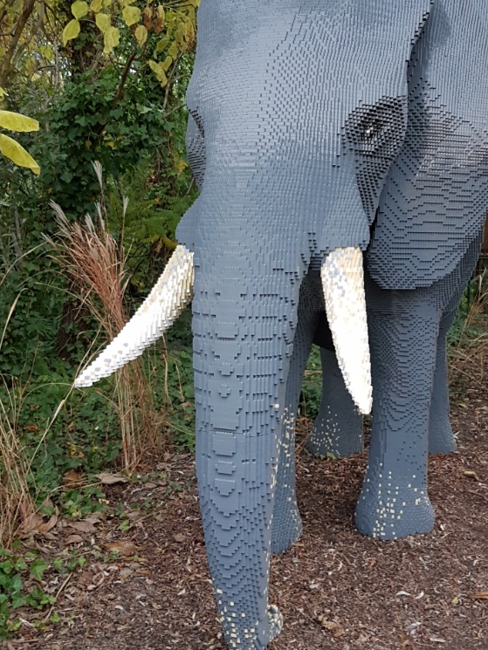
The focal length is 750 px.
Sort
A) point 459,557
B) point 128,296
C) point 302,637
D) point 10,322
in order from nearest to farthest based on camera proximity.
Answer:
point 302,637
point 459,557
point 10,322
point 128,296

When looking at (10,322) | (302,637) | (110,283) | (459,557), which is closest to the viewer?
(302,637)

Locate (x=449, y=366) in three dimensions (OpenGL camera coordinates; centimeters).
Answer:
(152, -31, -555)

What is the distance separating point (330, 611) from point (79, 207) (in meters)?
3.28

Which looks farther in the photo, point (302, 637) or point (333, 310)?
point (302, 637)

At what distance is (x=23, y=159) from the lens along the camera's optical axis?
6.58 feet

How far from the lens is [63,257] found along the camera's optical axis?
405 cm

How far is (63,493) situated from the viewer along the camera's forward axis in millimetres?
3456

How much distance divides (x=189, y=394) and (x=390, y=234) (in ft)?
8.31

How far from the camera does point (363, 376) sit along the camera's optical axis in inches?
78.6

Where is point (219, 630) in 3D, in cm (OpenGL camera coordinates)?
(-8, -100, -249)

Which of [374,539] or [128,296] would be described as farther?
[128,296]

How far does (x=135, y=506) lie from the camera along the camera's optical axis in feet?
11.3

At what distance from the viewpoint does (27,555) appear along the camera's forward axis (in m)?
2.96

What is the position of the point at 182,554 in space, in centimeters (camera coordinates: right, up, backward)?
(-24, -91, -301)

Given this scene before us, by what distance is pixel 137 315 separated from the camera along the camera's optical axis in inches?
88.0

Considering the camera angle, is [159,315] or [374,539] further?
[374,539]

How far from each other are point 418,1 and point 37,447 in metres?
2.49

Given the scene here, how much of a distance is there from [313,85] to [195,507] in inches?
78.4

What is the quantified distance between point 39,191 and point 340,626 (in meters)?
3.52

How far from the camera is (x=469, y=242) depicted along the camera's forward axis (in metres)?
2.72

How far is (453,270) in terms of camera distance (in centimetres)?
282

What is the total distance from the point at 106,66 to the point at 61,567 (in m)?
3.61
